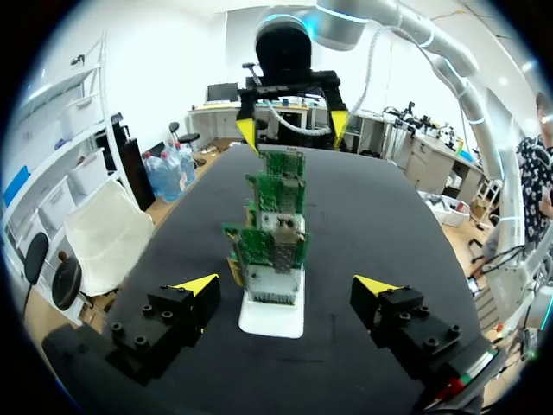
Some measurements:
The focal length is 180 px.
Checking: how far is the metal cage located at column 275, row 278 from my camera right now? 16.1 centimetres
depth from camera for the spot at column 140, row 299 19.5 centimetres
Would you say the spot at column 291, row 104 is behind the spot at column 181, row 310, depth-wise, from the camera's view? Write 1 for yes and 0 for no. 1
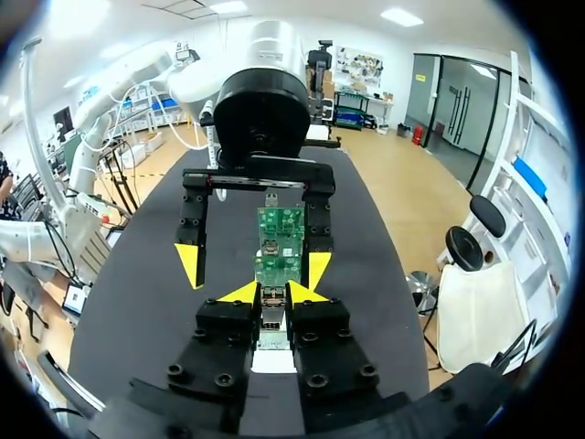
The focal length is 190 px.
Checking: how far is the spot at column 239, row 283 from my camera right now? 31.9 centimetres
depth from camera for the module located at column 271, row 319 13.5 centimetres
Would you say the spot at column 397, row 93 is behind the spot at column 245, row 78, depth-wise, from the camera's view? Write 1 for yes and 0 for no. 1
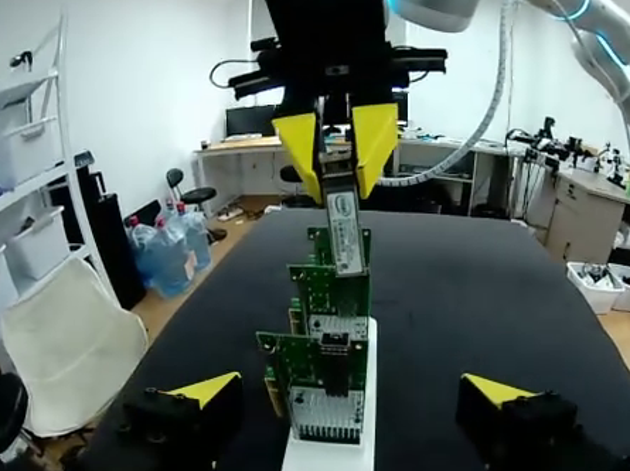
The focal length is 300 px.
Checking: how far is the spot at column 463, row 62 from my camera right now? 235.1 centimetres
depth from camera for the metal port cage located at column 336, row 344 15.1 centimetres
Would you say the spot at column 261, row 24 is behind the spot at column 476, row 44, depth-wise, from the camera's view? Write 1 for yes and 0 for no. 1
